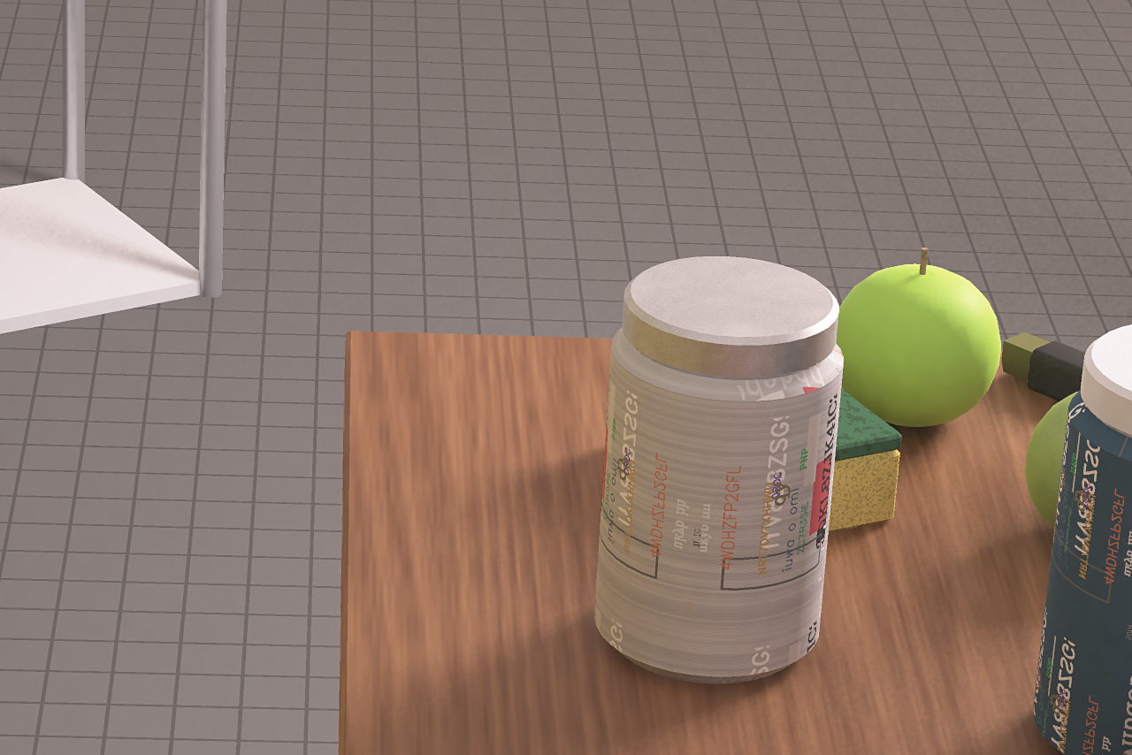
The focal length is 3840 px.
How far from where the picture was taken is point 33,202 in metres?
3.23

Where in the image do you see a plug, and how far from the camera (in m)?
(1044,365), 1.480 m

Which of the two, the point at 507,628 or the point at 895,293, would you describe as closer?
the point at 507,628

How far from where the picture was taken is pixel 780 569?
49.08 inches

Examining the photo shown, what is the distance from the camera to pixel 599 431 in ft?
4.71

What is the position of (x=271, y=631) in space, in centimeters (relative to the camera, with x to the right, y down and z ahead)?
(-19.8, 17.2, 259.3)

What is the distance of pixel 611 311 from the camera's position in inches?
122.69

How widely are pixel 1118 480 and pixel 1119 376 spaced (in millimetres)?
32

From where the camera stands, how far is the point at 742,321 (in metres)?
1.22

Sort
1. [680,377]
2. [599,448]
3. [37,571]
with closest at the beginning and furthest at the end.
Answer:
1. [680,377]
2. [599,448]
3. [37,571]

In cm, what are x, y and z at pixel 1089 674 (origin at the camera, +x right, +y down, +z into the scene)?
(16.4, 9.3, 120.5)

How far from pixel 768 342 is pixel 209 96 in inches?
73.25

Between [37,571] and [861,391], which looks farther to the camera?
[37,571]

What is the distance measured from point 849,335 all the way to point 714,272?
185 millimetres

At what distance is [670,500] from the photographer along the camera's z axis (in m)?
1.23

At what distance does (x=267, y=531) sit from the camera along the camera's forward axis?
2728 millimetres

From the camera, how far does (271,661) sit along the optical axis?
2555 millimetres

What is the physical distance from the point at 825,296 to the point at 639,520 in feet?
0.31
